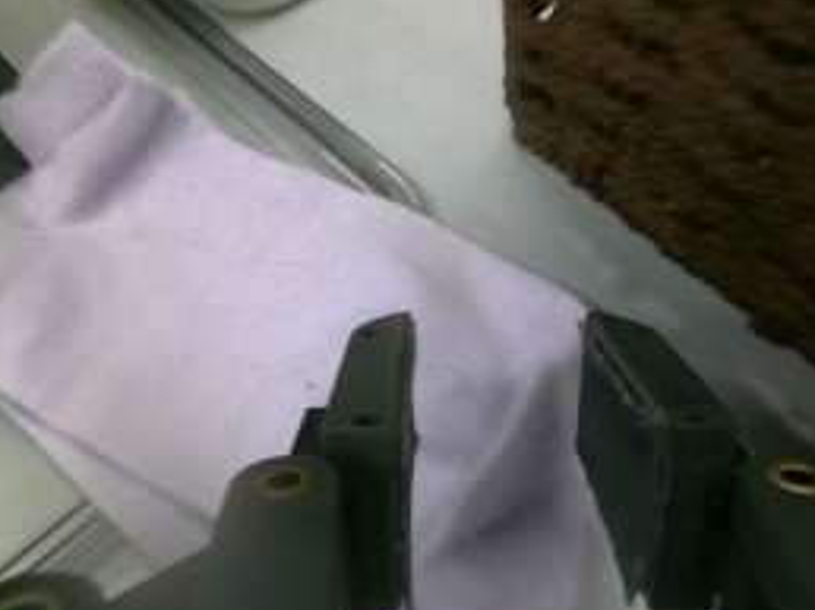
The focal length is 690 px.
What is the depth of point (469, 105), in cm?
19.0
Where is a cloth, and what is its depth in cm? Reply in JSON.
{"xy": [143, 292], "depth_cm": 14.3}
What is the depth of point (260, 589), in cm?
5.3
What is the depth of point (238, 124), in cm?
19.0
